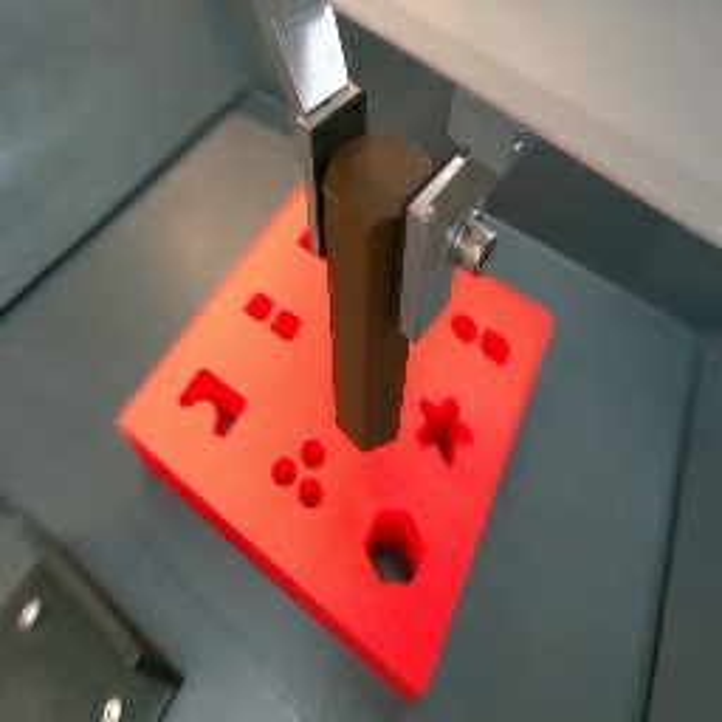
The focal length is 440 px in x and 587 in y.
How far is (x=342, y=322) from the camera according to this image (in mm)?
151

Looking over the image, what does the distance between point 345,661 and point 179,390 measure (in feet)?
0.575

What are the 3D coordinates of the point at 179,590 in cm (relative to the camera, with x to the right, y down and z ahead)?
(-11.7, 11.7, 29.5)

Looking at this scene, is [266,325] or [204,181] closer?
[266,325]

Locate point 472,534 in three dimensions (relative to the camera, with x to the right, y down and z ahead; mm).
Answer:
(73, 80, 269)

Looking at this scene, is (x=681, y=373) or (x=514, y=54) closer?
(x=514, y=54)

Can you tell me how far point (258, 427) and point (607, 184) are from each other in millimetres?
334

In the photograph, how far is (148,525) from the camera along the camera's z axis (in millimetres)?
313

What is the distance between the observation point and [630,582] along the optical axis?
1.013ft

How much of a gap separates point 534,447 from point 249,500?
224 mm

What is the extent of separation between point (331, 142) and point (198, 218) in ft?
1.177

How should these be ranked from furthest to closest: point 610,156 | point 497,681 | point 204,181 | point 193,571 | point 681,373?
1. point 204,181
2. point 681,373
3. point 193,571
4. point 497,681
5. point 610,156

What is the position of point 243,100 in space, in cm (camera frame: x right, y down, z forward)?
(-13.6, -24.3, 54.4)

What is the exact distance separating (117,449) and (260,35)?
0.383 meters

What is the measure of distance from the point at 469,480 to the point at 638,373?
0.211 metres

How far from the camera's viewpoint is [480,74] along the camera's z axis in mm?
76

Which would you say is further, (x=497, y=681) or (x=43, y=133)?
(x=43, y=133)

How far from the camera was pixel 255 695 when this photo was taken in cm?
27.1

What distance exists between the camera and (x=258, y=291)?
0.345 m

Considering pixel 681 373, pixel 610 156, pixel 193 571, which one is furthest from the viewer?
pixel 681 373

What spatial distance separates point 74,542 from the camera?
0.306m

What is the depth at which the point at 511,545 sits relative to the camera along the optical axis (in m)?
0.317

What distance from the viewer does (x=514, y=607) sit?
29.9cm
